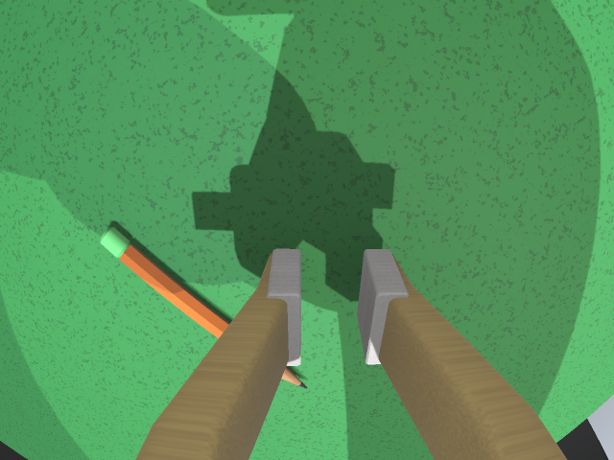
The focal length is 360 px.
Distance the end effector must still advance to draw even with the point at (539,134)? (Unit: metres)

0.005 metres

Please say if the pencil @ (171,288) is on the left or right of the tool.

left

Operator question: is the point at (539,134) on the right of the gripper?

yes

